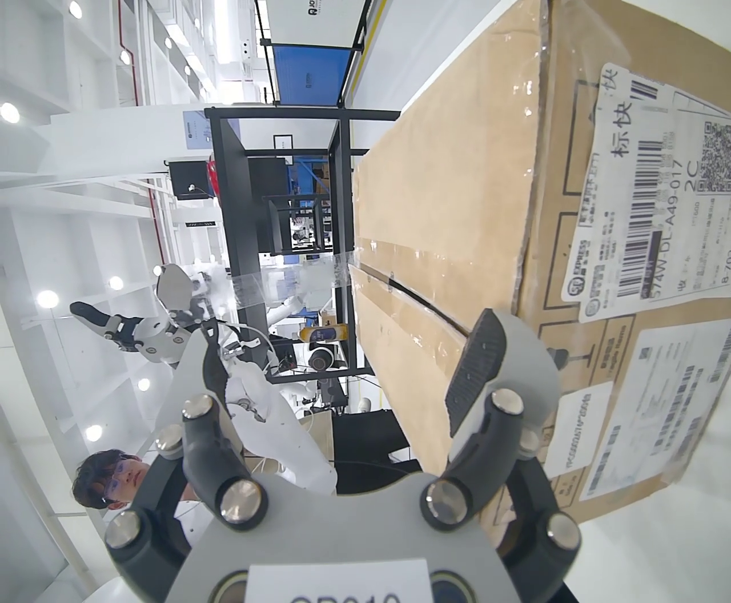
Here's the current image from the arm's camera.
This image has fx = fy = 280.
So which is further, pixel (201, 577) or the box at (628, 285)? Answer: The box at (628, 285).
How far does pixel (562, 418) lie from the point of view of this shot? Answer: 118 mm.
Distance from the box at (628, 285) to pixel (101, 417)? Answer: 5025 mm.
